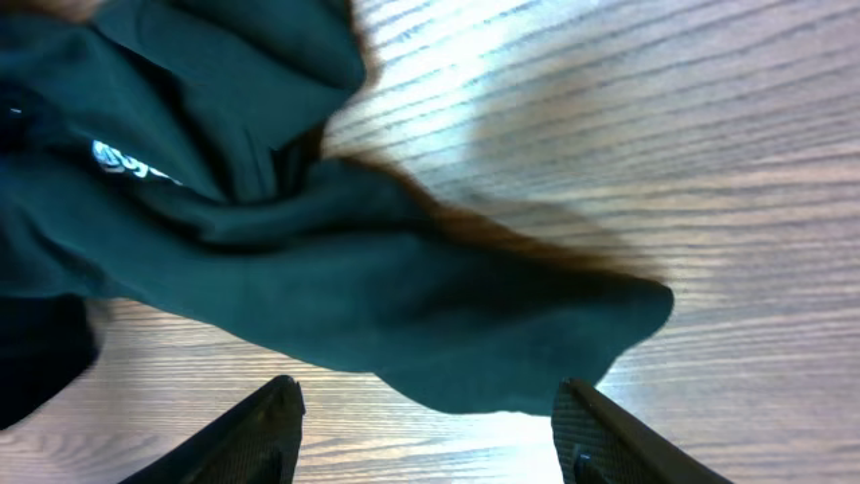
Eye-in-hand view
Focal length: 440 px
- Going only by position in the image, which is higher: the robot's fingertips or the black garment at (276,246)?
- the black garment at (276,246)
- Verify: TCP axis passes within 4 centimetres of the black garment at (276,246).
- nope
